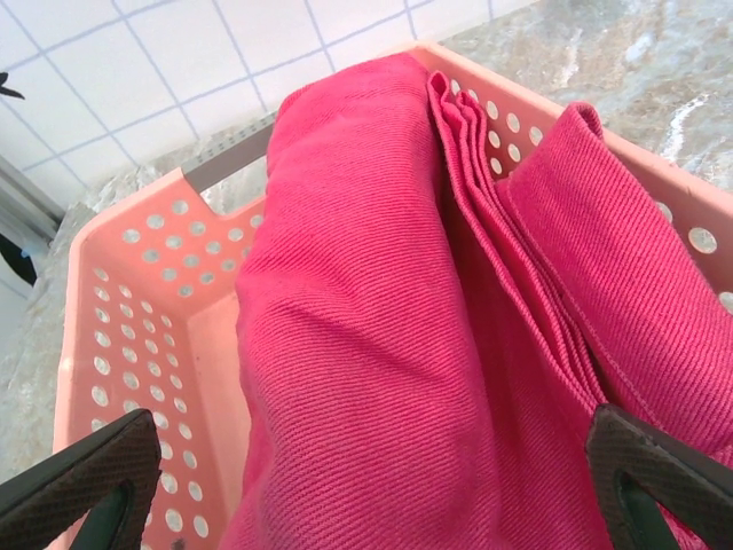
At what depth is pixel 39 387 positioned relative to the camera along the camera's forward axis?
29.2 cm

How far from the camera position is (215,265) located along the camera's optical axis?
0.274 meters

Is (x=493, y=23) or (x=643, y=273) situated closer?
(x=643, y=273)

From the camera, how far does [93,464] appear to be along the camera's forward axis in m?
0.074

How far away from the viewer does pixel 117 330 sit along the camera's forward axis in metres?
0.213

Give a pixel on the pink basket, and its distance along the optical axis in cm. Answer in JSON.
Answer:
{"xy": [149, 287], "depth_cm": 26.2}

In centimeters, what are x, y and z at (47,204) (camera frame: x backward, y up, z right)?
(-45.6, 7.7, -32.6)

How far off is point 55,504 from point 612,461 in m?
0.095

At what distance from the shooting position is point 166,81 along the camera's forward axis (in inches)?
15.59

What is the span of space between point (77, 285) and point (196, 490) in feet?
0.353

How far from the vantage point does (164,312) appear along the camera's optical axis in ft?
0.881

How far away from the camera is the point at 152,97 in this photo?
1.328 feet

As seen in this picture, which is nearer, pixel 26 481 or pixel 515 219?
pixel 26 481

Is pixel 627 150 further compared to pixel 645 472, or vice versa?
pixel 627 150

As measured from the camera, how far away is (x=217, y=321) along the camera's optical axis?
276mm

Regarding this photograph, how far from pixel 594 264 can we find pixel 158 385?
7.80 inches

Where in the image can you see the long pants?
(378, 321)

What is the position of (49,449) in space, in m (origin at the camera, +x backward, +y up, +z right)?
(-0.257, -0.099, -0.183)

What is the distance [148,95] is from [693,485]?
1.512 ft
